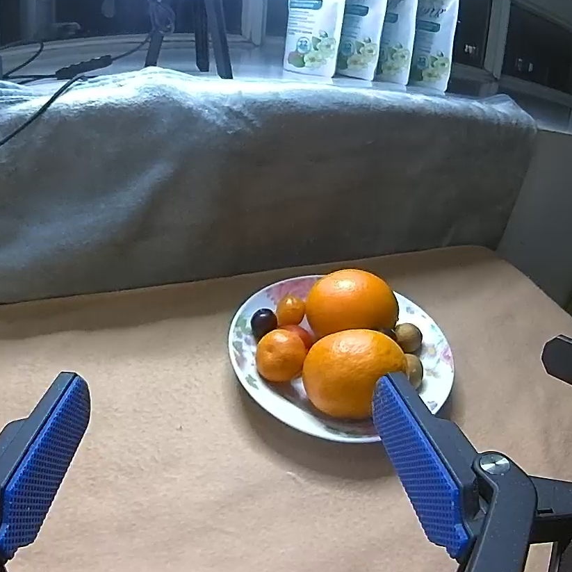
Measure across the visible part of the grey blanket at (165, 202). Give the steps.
Actual size: about 18.2 cm
Edges: (150, 69), (175, 281)
Apparent size = sqrt((175 - 150)^2 + (281 - 69)^2) = 213 px
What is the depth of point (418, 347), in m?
0.321
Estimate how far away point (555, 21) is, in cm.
112.5
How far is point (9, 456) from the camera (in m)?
0.075
